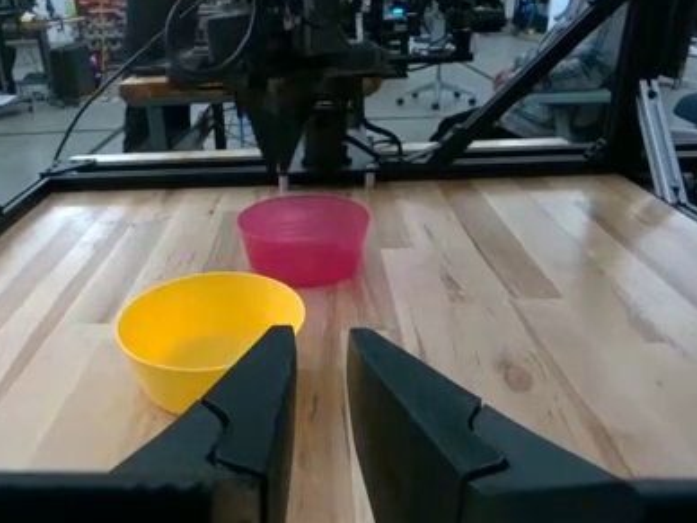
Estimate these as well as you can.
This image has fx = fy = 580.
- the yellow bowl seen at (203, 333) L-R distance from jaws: 5.9 centimetres to the left.
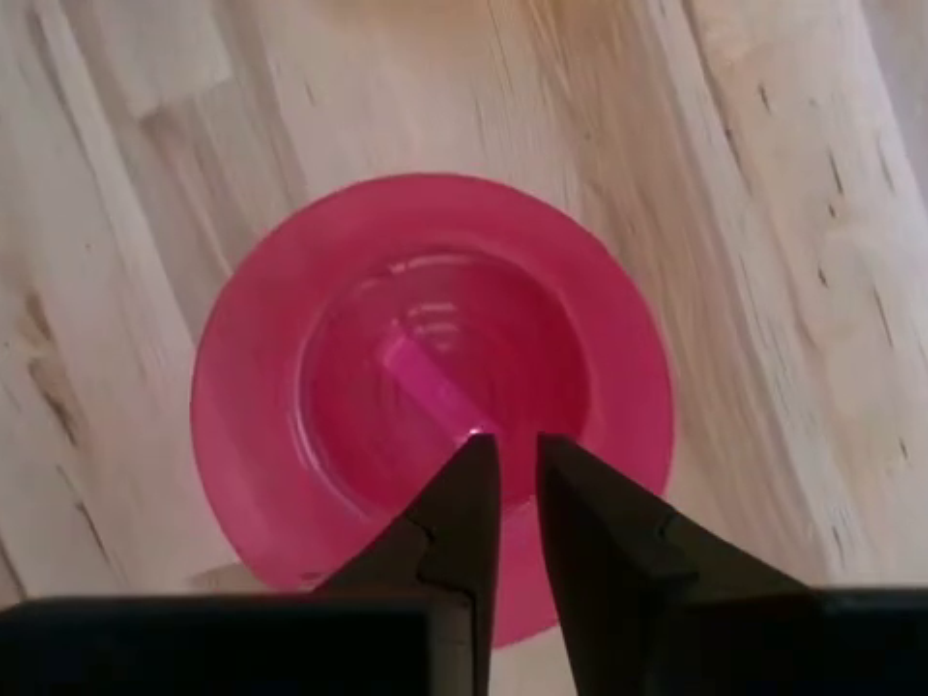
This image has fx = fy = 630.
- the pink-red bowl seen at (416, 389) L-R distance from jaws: 2.8 centimetres to the left.
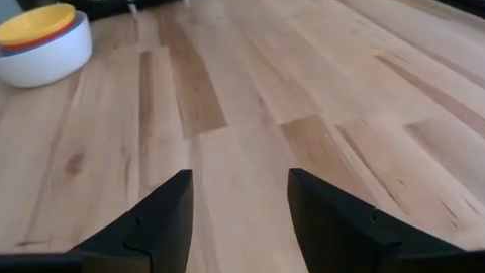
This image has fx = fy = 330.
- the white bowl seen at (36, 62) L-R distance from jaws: 25.5 centimetres to the left.
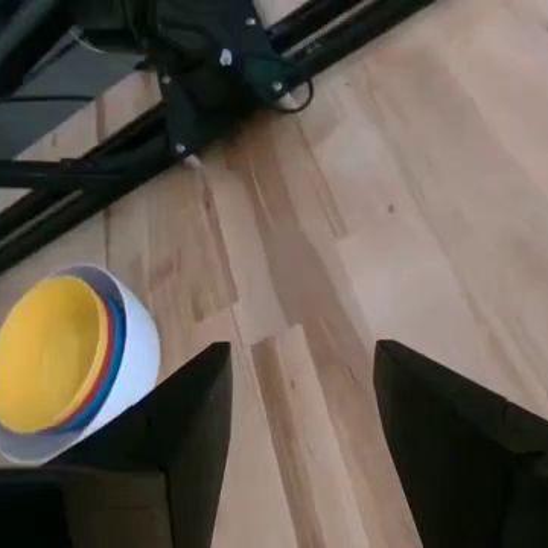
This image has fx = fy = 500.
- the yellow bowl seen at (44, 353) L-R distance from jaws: 19.0 centimetres to the left.
